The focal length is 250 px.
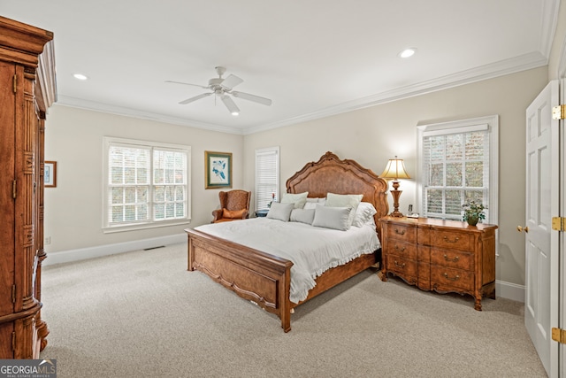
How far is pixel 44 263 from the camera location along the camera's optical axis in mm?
4137

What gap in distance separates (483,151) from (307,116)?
3061 mm

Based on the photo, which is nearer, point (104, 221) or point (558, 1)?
point (558, 1)

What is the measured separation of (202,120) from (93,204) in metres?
2.72

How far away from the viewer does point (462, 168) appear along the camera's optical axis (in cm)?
340

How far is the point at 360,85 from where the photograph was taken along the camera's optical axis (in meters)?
3.75

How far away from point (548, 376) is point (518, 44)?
299 centimetres

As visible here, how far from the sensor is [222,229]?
3.68 meters

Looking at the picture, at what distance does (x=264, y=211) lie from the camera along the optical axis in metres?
5.83

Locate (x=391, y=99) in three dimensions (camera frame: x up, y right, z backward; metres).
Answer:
(1.42, 1.72, -4.04)

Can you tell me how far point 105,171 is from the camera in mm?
4723

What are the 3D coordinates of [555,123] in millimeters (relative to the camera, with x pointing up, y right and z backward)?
(452, 1883, -1754)

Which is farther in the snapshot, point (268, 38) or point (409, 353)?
point (268, 38)

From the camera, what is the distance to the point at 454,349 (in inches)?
83.1

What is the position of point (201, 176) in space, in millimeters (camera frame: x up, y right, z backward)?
(295, -1948, -6051)

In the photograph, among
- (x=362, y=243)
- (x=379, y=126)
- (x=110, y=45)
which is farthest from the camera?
(x=379, y=126)

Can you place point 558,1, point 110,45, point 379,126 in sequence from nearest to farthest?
1. point 558,1
2. point 110,45
3. point 379,126

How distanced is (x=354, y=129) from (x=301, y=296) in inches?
124

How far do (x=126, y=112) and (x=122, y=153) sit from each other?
31.0 inches

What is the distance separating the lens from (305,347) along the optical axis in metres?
2.13

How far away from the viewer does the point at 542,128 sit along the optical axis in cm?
203

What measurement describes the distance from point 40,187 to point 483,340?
4.01 m

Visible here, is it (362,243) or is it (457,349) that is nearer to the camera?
(457,349)
